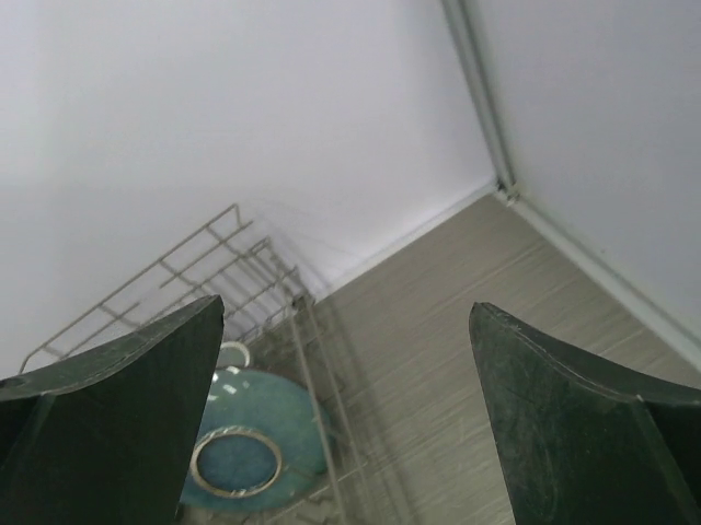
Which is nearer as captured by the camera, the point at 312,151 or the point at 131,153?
the point at 131,153

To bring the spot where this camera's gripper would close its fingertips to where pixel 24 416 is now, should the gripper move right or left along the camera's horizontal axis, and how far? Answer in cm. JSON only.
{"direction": "left", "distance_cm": 4.4}

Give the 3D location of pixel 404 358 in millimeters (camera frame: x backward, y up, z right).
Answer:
(-589, -132, 72)

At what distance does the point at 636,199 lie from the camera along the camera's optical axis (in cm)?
43.5

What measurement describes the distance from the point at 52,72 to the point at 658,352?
72.6cm

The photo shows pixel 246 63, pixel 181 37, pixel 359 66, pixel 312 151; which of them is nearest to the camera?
pixel 181 37

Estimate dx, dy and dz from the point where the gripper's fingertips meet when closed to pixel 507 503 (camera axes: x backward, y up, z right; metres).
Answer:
(-0.281, -0.227, 0.161)

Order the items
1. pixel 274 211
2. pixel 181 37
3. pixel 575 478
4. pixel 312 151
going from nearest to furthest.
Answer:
1. pixel 575 478
2. pixel 181 37
3. pixel 312 151
4. pixel 274 211

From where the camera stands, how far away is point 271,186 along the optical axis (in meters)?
0.624

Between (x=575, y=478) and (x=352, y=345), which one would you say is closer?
(x=575, y=478)

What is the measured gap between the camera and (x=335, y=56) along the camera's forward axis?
1.777 feet

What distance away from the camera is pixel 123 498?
8.7 cm

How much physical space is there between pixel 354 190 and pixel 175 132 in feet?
0.873

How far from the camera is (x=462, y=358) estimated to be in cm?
55.0

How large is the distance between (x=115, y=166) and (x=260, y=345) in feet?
1.146

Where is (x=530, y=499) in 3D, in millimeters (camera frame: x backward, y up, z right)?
(-100, -56, 42)

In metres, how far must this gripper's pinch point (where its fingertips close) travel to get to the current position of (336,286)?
0.594

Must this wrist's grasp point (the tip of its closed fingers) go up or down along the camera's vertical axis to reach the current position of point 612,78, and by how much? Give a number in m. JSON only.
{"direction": "up", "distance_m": 0.178}

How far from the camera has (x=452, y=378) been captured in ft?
1.768

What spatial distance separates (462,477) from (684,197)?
350 mm

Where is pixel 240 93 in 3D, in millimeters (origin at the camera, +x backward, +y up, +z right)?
(-536, 212, -140)

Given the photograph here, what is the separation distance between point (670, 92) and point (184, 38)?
0.478 metres

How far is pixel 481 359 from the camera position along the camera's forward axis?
137 mm

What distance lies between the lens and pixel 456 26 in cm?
54.4

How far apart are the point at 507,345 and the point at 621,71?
35.3 centimetres

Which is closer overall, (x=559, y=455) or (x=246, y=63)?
(x=559, y=455)

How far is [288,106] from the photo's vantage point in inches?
22.16
